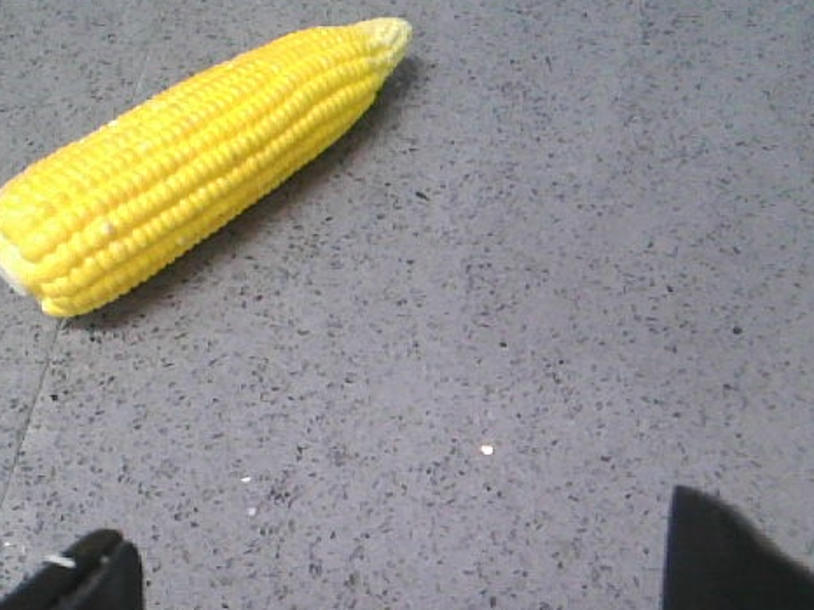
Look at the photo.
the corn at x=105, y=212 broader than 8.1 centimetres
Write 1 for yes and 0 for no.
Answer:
0
